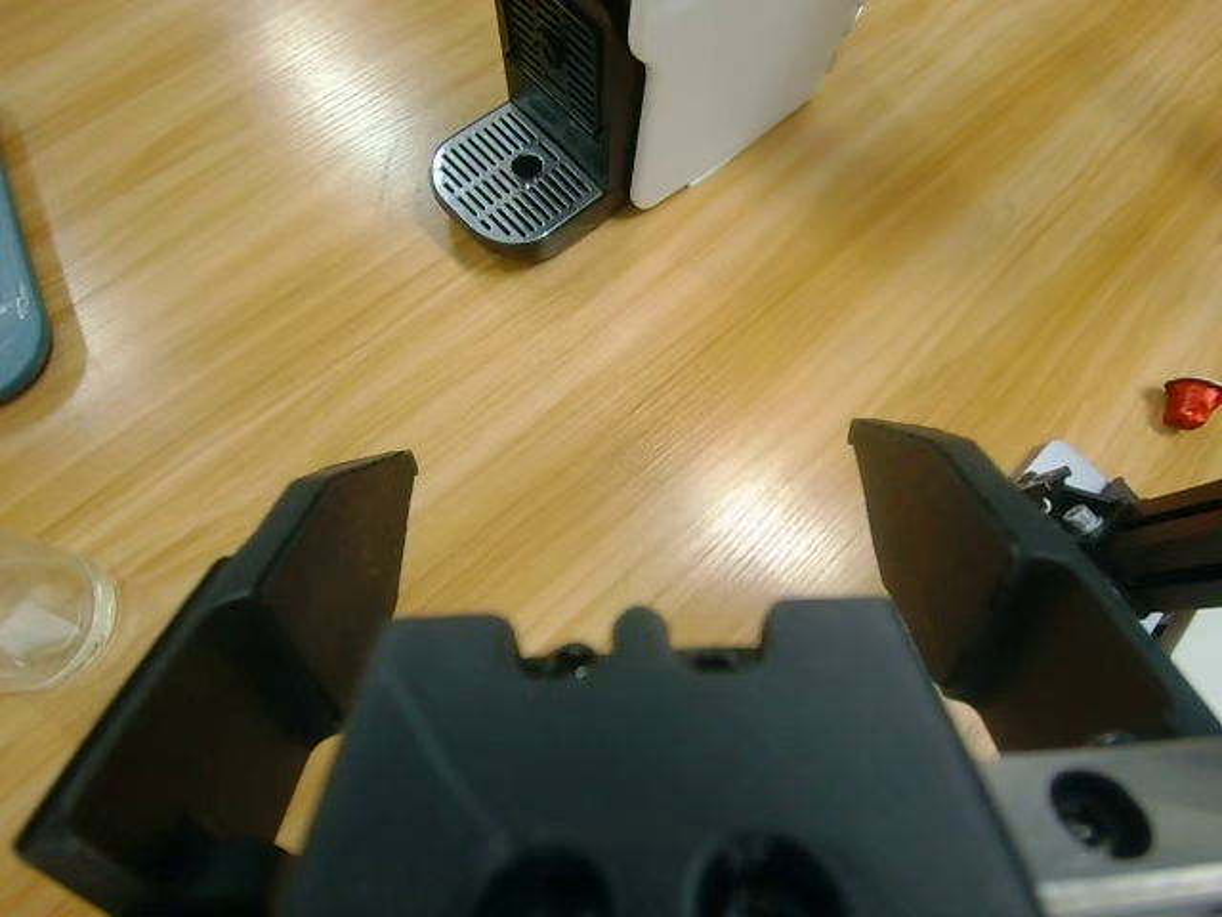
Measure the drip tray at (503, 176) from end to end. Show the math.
True size ≈ 8.5 cm
Edge pixels: (458, 134), (561, 233)
Size in the image = sqrt((561 - 458)^2 + (233 - 134)^2) = 143 px
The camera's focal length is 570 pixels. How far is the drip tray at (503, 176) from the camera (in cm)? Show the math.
Distance from the camera = focal length * true size / size in the image = 570 * 8.5 / 143 = 33.9 cm
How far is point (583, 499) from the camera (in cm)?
30.8
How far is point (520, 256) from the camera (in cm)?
32.5
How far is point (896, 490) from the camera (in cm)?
10.8
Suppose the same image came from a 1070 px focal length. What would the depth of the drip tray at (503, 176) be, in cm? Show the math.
Distance from the camera = focal length * true size / size in the image = 1070 * 8.5 / 143 = 63.6 cm
